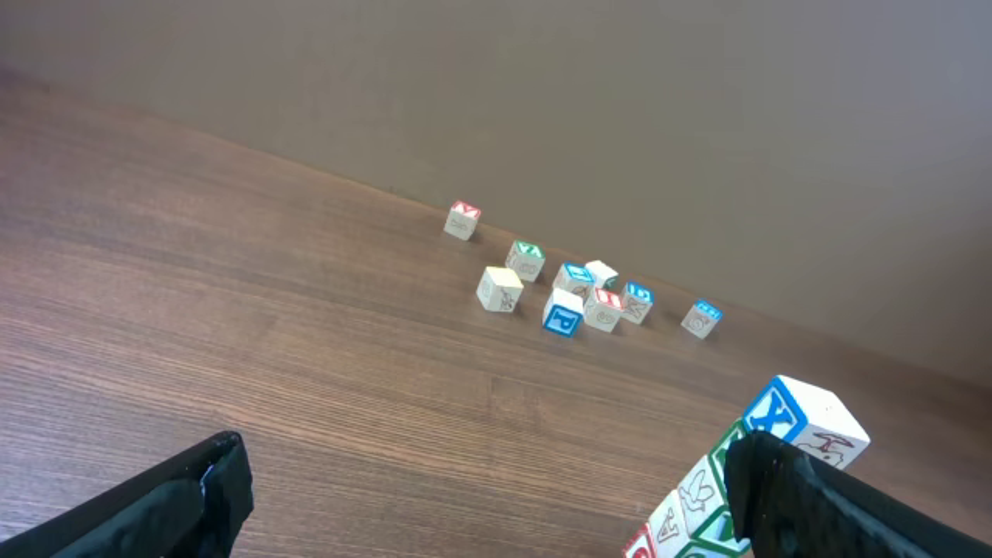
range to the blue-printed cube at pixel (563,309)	46.9 cm
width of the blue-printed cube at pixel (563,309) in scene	3.7 cm
